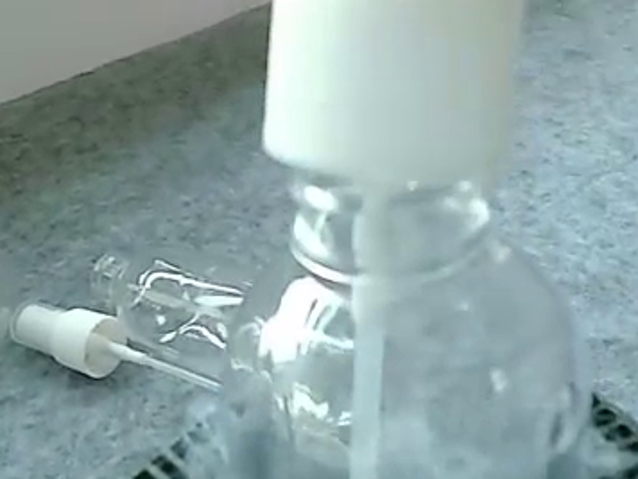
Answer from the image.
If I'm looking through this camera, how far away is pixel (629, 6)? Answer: 581mm
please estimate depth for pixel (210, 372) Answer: 294mm
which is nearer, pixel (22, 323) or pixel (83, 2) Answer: pixel (22, 323)
